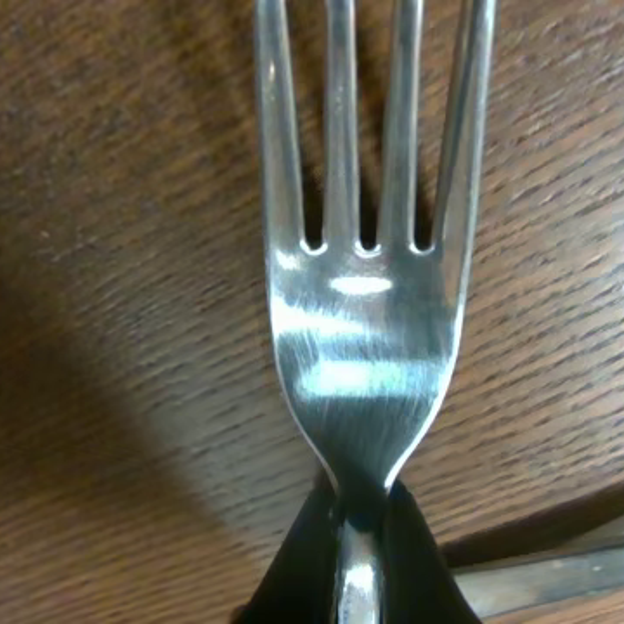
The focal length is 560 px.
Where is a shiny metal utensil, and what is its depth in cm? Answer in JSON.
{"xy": [368, 304], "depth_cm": 7.5}
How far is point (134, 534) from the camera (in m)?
0.099
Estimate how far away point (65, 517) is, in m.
0.098
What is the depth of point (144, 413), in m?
0.088
